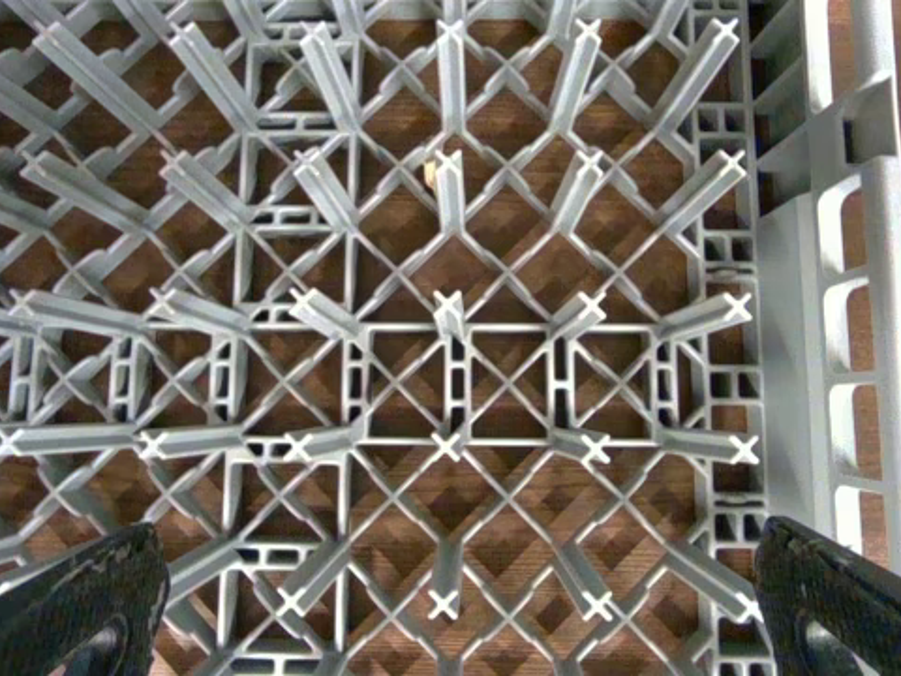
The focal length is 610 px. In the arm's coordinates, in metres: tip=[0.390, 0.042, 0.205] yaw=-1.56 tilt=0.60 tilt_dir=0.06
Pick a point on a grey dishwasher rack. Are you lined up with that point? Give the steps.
Grey dishwasher rack: pixel (447, 357)
Going straight down, the gripper lands at: (474, 470)
Offset right in the picture ≈ -0.013 m
Offset up in the picture ≈ 0.053 m
Picture right, in the arm's axes = (cos(yaw), sin(yaw)) = (cos(-1.56), sin(-1.56)) = (0.011, -1.000)
Picture up, in the arm's axes = (-sin(yaw), cos(yaw)) = (1.000, 0.011)
Move = offset right * picture right + offset up * picture up = -0.013 * (0.011, -1.000) + 0.053 * (1.000, 0.011) = (0.053, 0.014) m
Goal = tip + move = (0.390, 0.042) + (0.053, 0.014) = (0.443, 0.056) m
Length of the move = sqrt(0.053^2 + 0.014^2) = 0.055 m
Lined up (within 0.02 m)? 0.055 >= 0.02, so no
